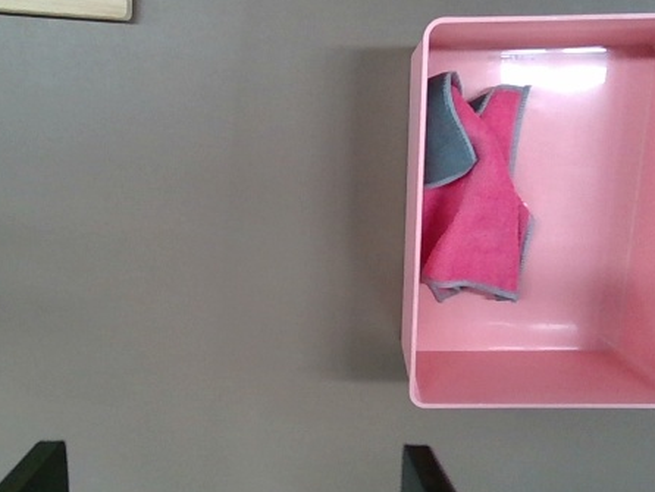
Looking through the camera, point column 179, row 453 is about 61.9 cm away.
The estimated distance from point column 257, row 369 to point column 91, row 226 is 22.7 cm.
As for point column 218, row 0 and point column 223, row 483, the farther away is point column 223, row 483.
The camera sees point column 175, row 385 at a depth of 60.0 cm.
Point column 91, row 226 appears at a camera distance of 55.9 cm.
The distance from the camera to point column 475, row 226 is 52.2 cm.
